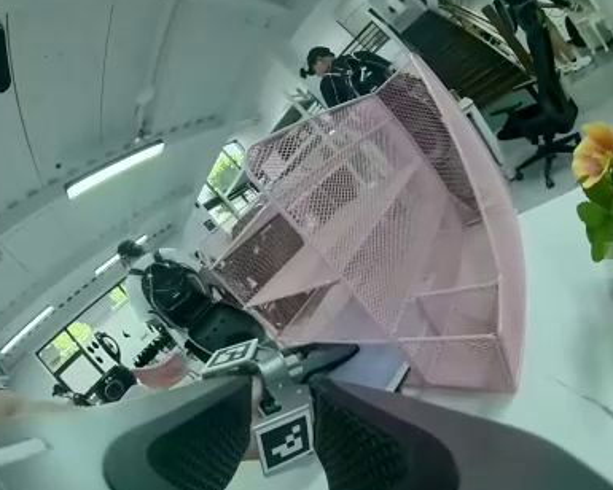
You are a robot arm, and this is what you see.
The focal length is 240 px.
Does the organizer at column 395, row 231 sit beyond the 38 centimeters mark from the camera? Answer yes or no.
no
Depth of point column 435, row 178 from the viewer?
about 37.8 centimeters
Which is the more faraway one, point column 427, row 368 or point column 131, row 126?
point column 131, row 126
